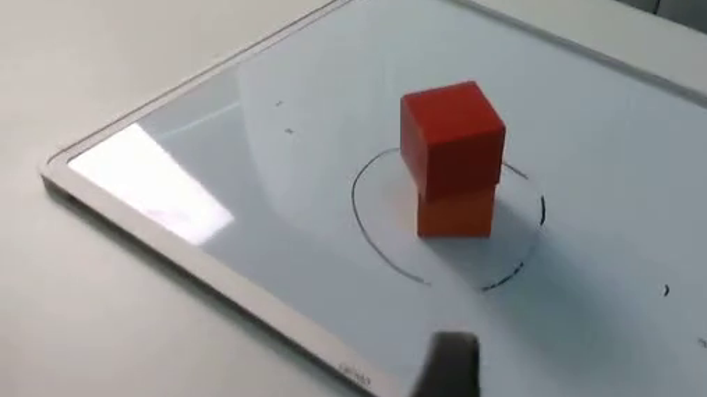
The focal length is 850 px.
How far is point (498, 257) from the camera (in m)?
0.55
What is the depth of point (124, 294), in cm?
52.5
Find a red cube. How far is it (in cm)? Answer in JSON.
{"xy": [451, 127], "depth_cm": 49.1}
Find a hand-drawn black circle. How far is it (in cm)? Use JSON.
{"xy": [491, 261], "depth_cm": 54.7}
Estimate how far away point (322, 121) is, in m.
0.65
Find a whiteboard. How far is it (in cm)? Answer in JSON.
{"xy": [674, 298], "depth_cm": 53.3}
